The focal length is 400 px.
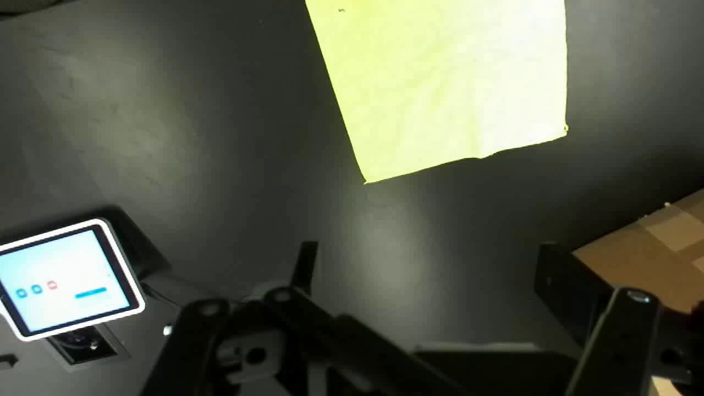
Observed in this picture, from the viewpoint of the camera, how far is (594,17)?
1.970 ft

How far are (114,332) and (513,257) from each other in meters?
0.860

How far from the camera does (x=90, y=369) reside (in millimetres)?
926

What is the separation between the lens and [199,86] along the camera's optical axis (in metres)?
0.628

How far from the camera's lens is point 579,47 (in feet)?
2.038

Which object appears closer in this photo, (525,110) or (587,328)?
(587,328)

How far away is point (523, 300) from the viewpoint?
0.892 meters

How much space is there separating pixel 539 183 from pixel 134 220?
749 mm

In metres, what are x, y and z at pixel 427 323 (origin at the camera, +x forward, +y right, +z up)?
(0.916, 0.167, -0.281)

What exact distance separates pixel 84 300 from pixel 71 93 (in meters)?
0.388

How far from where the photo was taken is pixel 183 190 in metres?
0.717

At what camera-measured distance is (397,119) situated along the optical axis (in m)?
0.669

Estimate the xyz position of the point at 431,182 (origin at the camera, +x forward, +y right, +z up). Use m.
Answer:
(0.730, 0.140, 0.032)

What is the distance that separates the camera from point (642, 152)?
2.346 feet

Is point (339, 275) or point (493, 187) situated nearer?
point (493, 187)

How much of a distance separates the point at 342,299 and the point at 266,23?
557 millimetres

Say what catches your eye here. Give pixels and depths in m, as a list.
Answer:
- towel (451,82): 0.640 m
